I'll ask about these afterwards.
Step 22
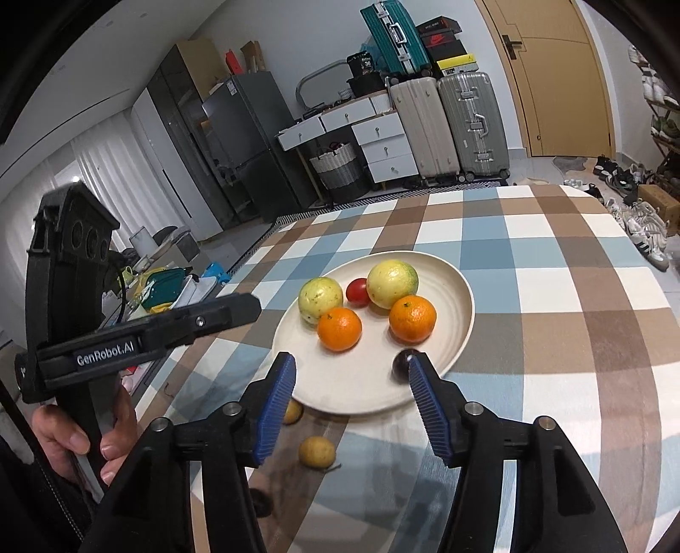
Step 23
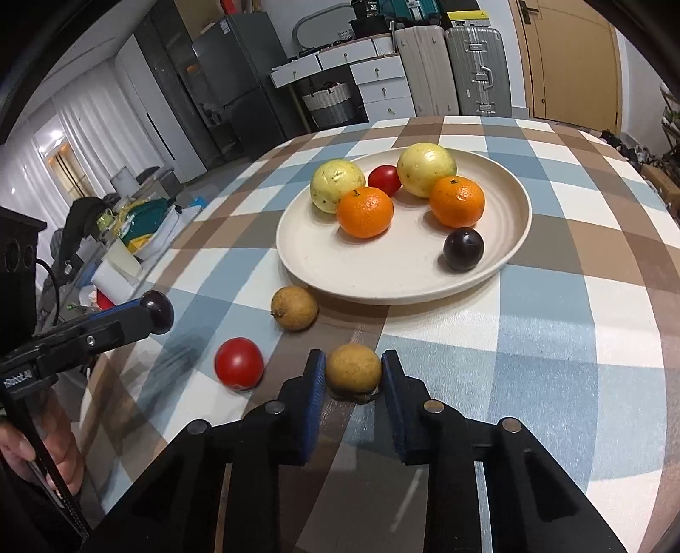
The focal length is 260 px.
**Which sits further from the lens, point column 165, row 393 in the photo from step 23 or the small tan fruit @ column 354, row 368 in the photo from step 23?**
Point column 165, row 393 in the photo from step 23.

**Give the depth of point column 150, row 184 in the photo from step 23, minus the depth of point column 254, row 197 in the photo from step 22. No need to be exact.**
-129 cm.

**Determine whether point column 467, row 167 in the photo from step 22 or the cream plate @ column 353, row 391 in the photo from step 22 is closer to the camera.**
The cream plate @ column 353, row 391 in the photo from step 22.

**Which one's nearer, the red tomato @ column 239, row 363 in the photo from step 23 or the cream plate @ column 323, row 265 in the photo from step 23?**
The red tomato.

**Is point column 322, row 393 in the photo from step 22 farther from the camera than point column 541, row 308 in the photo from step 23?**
Yes.

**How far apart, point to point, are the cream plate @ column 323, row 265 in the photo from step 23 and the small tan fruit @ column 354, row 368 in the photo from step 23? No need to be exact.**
10 cm.

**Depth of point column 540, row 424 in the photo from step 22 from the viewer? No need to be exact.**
6 cm.

